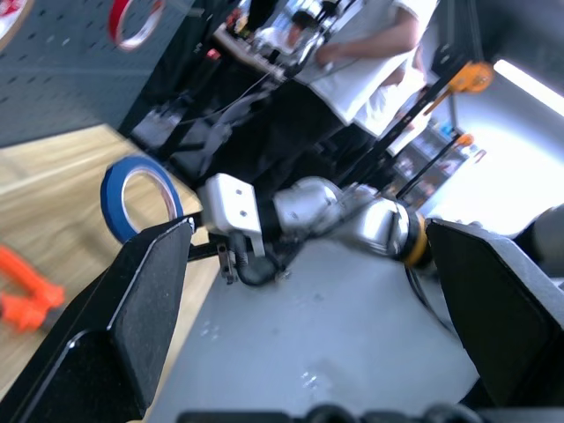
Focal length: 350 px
less depth (the surface at <385, 218> vs the surface at <101, 302>): the surface at <101, 302>
the surface at <21, 138> distance from viewpoint: 39.8 centimetres
depth offset the surface at <38, 140> relative to the surface at <542, 318>: 37.0 centimetres
the surface at <490, 312> distance to camera: 7.6 centimetres
direct distance the surface at <38, 140>–the surface at <542, 318>: 52.1 centimetres
straight-line distance the surface at <490, 312> to the surface at <545, 321>: 1.5 centimetres
the surface at <545, 321> camera depth: 6.1 centimetres
